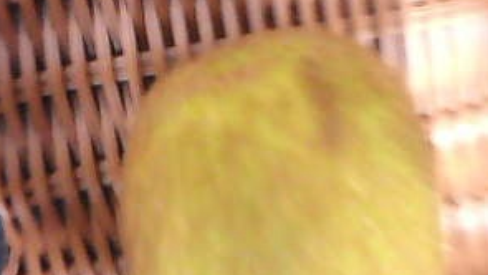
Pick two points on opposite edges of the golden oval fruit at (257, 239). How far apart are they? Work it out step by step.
Physical span ≈ 5.1 cm
Edges: (125, 258), (438, 215)
Apparent span = √((438 - 125)² + (258 - 215)²) = 316 px
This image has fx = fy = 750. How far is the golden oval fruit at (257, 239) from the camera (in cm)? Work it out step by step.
Depth = focal length · physical span / apparent span = 750 · 5.1 / 316 = 12.1 cm
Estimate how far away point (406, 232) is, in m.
0.116
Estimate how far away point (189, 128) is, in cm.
11.2
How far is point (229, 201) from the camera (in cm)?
11.0
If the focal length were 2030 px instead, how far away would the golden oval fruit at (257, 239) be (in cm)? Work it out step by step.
Depth = focal length · physical span / apparent span = 2030 · 5.1 / 316 = 32.8 cm
